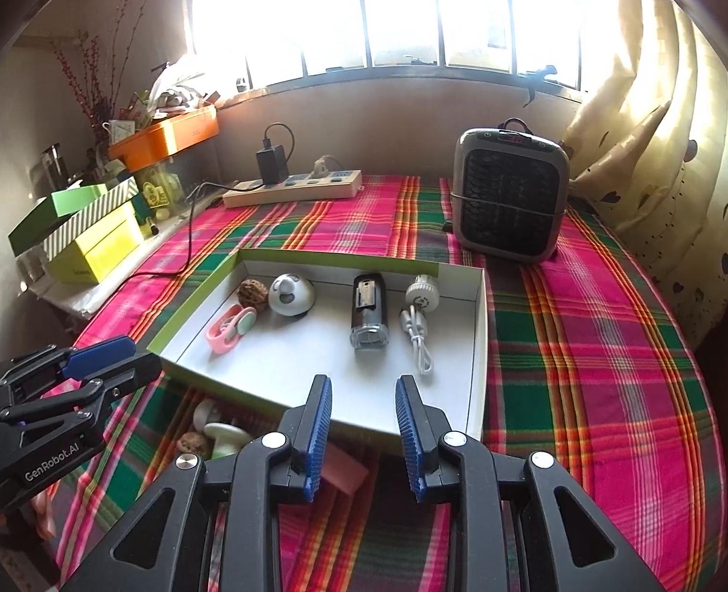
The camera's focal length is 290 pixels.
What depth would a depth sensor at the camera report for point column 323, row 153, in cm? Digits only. 57.1
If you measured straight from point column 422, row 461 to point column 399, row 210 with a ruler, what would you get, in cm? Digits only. 37.3
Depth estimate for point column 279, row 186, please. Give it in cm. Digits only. 46.8
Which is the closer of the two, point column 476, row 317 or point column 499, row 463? point column 499, row 463
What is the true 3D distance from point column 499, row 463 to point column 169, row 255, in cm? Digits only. 47.6
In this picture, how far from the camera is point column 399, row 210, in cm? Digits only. 40.1
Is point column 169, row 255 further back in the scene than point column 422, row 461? yes
